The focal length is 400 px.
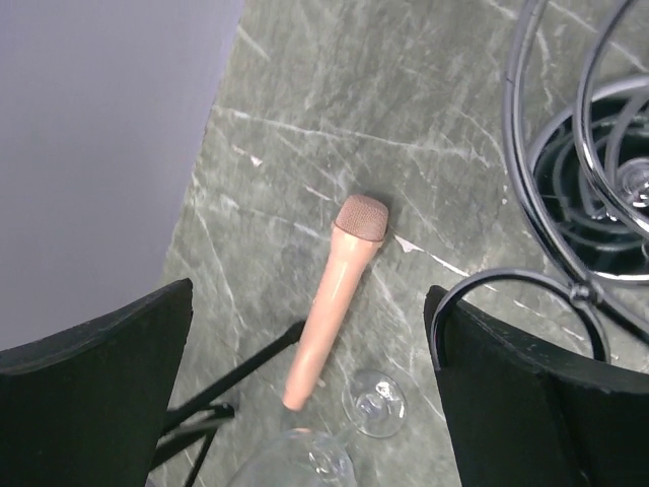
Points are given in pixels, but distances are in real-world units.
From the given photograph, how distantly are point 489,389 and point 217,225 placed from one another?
1.409ft

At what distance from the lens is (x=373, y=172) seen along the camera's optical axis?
37.8 cm

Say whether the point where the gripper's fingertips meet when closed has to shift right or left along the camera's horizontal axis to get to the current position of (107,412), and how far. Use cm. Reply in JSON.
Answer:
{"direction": "left", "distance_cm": 4.5}

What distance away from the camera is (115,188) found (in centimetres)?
43.4

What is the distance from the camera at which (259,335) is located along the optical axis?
0.463 m

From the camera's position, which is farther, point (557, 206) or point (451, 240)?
point (451, 240)

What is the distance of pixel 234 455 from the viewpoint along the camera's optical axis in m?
0.498

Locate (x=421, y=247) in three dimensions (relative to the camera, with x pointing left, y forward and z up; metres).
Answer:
(-0.089, 0.361, -0.001)

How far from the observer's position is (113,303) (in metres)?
0.513

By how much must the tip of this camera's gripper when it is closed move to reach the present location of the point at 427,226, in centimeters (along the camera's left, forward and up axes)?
(-9.9, 20.7, 3.5)

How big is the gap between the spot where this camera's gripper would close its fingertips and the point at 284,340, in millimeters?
268

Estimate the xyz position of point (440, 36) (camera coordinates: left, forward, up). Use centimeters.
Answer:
(-10.1, 33.8, 18.0)

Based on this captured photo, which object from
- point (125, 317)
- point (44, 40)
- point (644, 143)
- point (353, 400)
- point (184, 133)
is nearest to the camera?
point (125, 317)

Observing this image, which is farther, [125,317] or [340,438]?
[340,438]

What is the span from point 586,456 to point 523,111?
310 mm

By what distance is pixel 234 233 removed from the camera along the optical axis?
1.543 ft

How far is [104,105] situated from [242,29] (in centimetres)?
17.2

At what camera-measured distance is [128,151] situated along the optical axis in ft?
1.394

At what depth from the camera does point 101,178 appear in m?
0.416

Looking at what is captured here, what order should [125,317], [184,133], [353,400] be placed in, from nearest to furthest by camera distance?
1. [125,317]
2. [353,400]
3. [184,133]

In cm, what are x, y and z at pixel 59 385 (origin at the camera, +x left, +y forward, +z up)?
(5.1, 7.5, -2.7)

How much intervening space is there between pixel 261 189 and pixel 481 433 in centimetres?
38.2

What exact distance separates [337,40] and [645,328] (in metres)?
0.356

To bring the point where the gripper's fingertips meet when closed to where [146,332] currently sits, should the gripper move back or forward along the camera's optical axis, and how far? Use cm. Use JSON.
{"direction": "back", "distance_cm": 3.8}

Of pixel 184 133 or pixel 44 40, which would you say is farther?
pixel 184 133

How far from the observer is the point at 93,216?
0.431 metres
